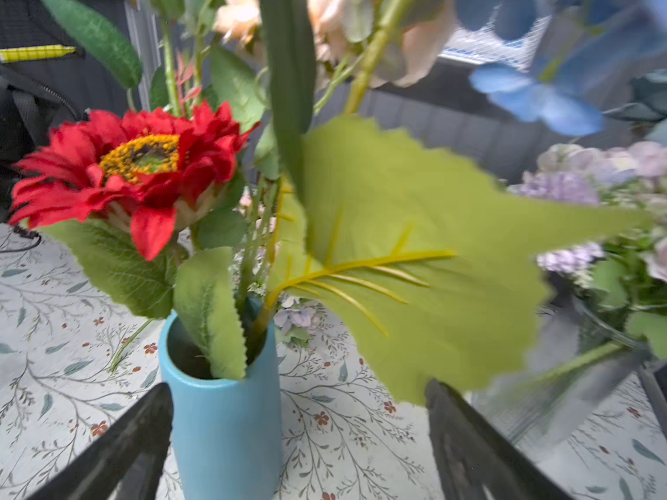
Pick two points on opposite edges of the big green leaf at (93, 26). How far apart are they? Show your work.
Physical size ≈ 1.8 cm
Endpoints: (78, 43), (103, 16)
Apparent size = √((103 − 78)² + (43 − 16)²) = 37 px
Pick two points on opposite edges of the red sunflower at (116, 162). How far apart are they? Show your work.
Physical size ≈ 7.9 cm
Endpoints: (49, 144), (220, 190)
Apparent size = √((220 − 49)² + (190 − 144)²) = 177 px
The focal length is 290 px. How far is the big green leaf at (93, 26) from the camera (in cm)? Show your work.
Depth = focal length × physical size ÷ apparent size = 290 × 1.8 ÷ 37 = 14.1 cm
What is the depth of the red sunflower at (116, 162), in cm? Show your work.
Depth = focal length × physical size ÷ apparent size = 290 × 7.9 ÷ 177 = 12.9 cm
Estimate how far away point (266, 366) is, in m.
0.186
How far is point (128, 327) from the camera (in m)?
0.423
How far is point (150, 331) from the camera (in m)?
0.421
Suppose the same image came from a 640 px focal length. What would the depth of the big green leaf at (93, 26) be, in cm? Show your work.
Depth = focal length × physical size ÷ apparent size = 640 × 1.8 ÷ 37 = 31.1 cm
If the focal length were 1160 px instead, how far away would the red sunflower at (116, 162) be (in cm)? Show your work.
Depth = focal length × physical size ÷ apparent size = 1160 × 7.9 ÷ 177 = 51.8 cm
